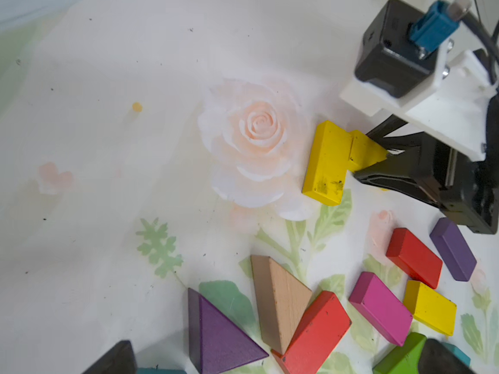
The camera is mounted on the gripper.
How wide is the yellow brick @ 432,309, so I know how far to open the claw? Answer in centimeters. No need to be exact. Answer in JSON. -> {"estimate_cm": 3}
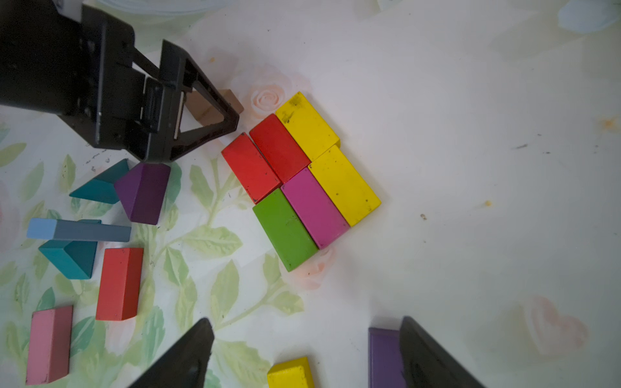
How wide is the yellow block @ 313,135, so I know how far to open the claw? Answer in centimeters. No need to be exact. Answer in JSON. -> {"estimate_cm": 3}
